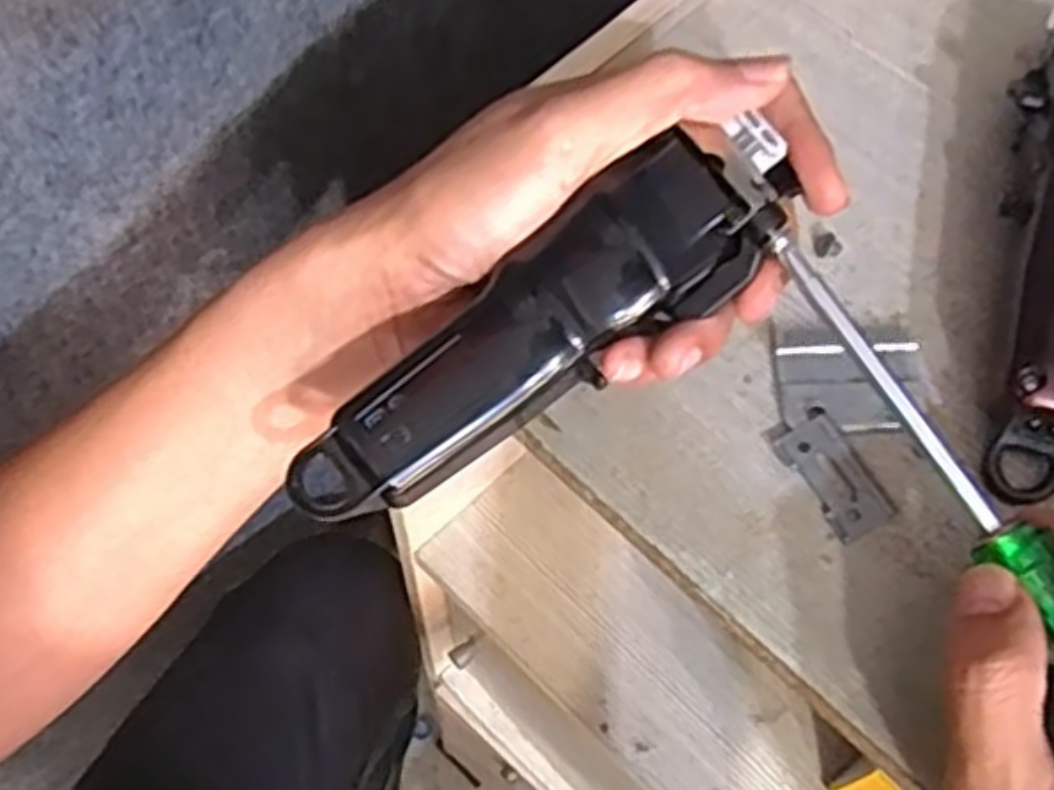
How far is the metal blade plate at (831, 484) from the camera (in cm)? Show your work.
Endpoints: (794, 420), (874, 531)
Real size ≈ 4.4 cm
Size in pixels = √((874 − 794)² + (531 − 420)²) = 137 px
Focal length ≈ 1090 px
Depth = focal length × real size ÷ size in pixels = 1090 × 4.4 ÷ 137 = 35.0 cm
